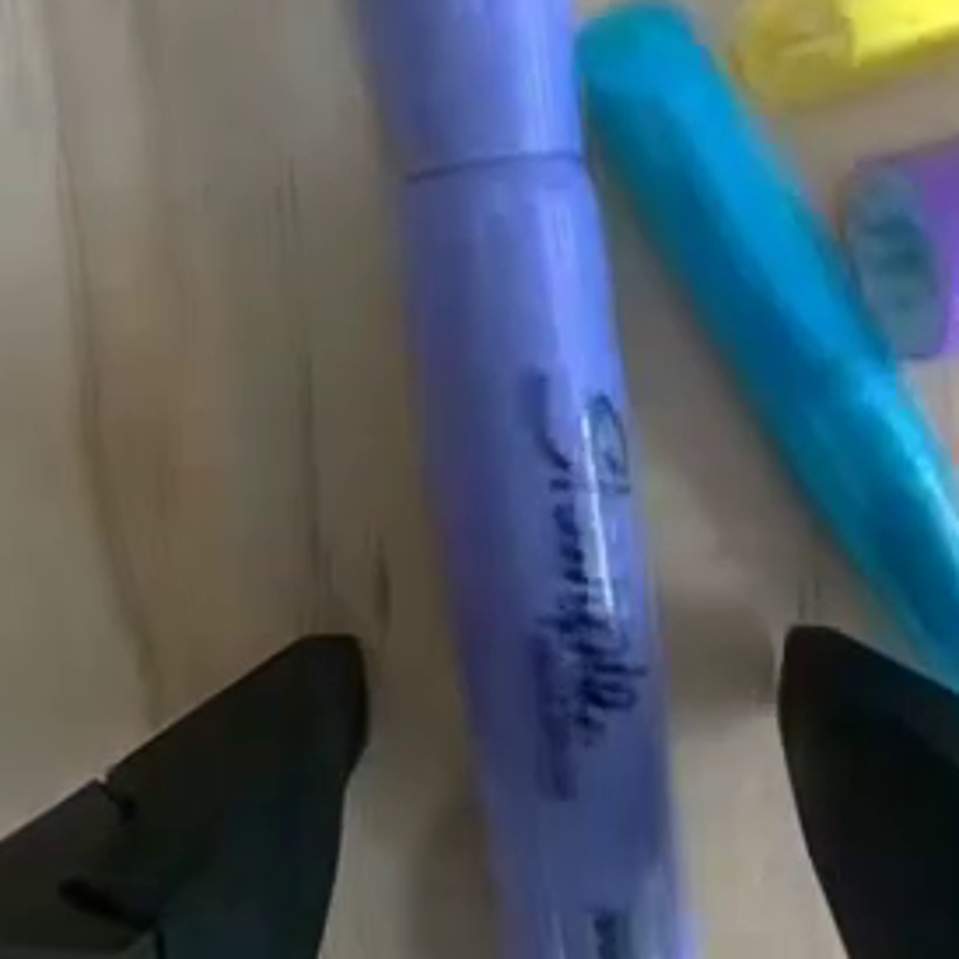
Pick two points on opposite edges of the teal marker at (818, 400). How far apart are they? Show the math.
Real size ≈ 1.2 cm
Edge pixels: (765, 433), (894, 355)
Size in pixels = √((894 - 765)² + (433 - 355)²) = 151 px
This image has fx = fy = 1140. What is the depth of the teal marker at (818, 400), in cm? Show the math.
Distance from the camera = focal length · real size / size in pixels = 1140 · 1.2 / 151 = 9.1 cm
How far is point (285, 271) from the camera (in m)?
0.098
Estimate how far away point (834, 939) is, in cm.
11.2
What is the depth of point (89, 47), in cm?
9.4
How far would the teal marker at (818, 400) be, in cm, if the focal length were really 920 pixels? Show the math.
Distance from the camera = focal length · real size / size in pixels = 920 · 1.2 / 151 = 7.3 cm
